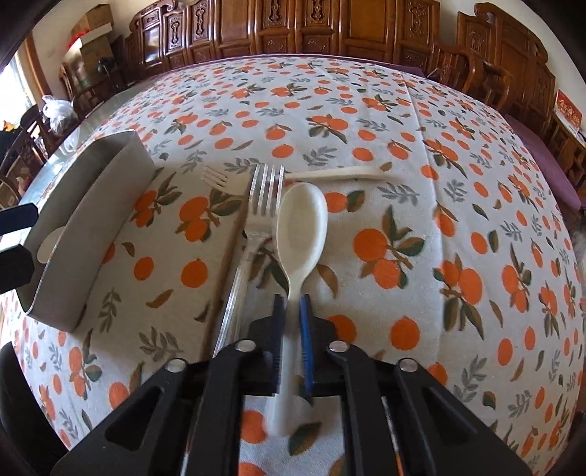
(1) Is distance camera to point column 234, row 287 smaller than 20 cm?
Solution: yes
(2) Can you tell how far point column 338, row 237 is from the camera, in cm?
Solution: It's 15.2 cm away.
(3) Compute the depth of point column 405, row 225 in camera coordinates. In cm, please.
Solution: Close to 15.3 cm.
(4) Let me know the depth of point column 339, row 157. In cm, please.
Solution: Maybe 19.3 cm.
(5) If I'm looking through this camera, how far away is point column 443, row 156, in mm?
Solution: Approximately 196 mm.
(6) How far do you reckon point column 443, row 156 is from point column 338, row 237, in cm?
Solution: Estimated: 17.4 cm.
